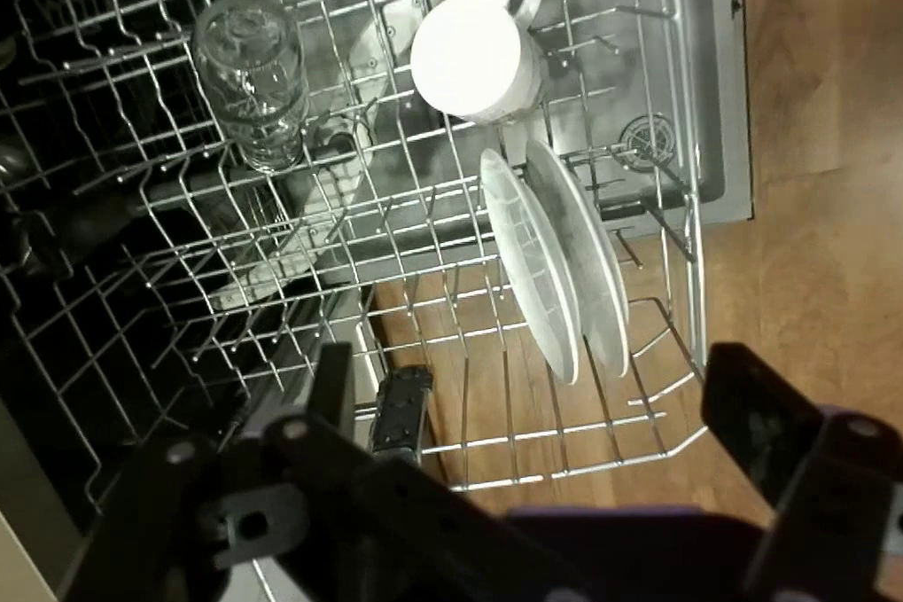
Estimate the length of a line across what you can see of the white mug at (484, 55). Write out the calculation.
True size: about 8.3 cm
Edge pixels: (422, 95), (526, 30)
Apparent size = sqrt((526 - 422)^2 + (95 - 30)^2) = 123 px
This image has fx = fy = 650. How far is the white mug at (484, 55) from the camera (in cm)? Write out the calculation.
Depth = focal length * true size / apparent size = 650 * 8.3 / 123 = 43.9 cm
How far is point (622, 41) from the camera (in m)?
0.52
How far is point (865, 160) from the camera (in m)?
1.06
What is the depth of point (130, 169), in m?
0.61
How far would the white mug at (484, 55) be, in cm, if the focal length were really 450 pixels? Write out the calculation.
Depth = focal length * true size / apparent size = 450 * 8.3 / 123 = 30.4 cm
